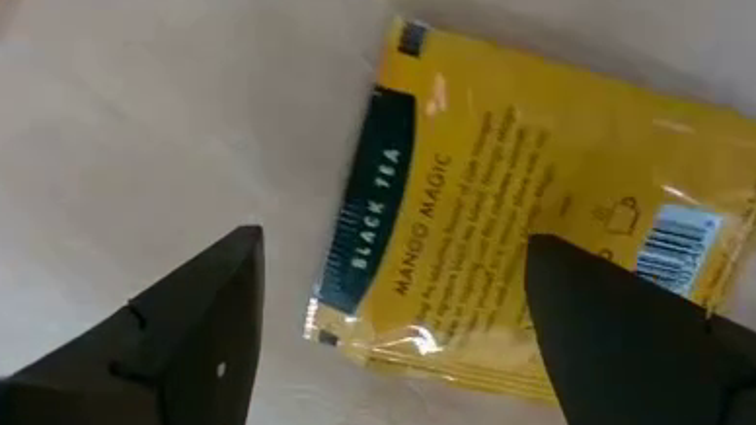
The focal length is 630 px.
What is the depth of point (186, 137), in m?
0.114
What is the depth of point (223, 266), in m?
0.089
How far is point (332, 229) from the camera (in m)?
0.119
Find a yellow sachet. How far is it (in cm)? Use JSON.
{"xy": [573, 213], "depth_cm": 11.3}
